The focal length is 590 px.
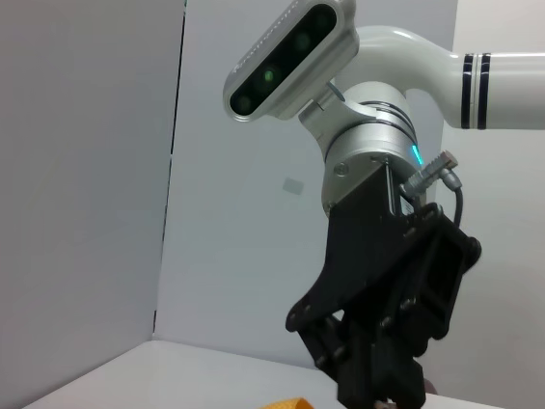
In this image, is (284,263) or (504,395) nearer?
(284,263)

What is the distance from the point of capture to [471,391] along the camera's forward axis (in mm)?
1443

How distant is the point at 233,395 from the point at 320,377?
0.151 m

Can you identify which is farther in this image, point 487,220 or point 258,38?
point 487,220

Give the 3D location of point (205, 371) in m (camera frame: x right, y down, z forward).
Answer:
(-0.091, 0.228, 0.804)

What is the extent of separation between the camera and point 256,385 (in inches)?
30.36

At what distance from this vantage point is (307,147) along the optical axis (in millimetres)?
881

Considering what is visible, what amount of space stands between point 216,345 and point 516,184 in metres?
0.875

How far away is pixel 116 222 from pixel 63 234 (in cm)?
11.9

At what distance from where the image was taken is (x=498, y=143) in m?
1.426

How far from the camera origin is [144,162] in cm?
85.1

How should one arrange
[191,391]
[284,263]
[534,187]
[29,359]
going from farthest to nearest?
[534,187] > [284,263] > [191,391] > [29,359]

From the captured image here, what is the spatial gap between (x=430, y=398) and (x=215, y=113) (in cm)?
51.2

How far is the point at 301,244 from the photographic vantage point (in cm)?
88.3

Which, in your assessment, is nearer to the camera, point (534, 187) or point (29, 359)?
point (29, 359)

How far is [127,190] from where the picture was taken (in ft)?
2.664

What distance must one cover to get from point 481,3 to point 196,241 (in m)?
0.961

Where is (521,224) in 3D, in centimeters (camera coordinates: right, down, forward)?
(58.4, 4.6, 141.6)

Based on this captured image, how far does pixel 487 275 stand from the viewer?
1432 mm

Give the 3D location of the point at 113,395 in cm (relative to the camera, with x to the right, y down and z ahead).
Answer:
(-18.7, 22.4, 69.2)

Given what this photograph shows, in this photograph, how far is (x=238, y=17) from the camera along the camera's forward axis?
0.908 m

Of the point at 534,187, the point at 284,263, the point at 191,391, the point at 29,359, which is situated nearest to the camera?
the point at 29,359

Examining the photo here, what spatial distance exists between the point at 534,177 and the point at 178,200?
2.962ft
